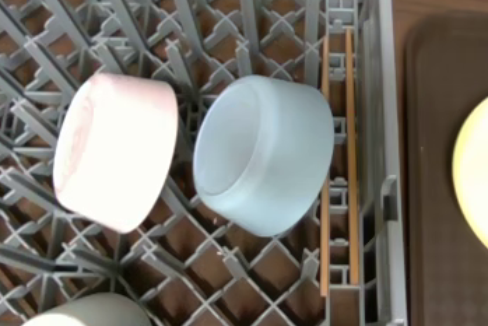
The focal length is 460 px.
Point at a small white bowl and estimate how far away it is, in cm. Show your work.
Position in the image: (116, 143)
Edge pixels: (95, 222), (134, 77)
Size in pixels = √((134 − 95)² + (222 − 77)²) = 150 px
Physical size ≈ 10.3 cm
Distance from the camera = focal length × physical size ÷ size in pixels = 460 × 10.3 ÷ 150 = 31.6 cm
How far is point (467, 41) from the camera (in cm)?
44.5
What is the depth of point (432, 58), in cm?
44.0
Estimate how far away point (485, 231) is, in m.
0.39
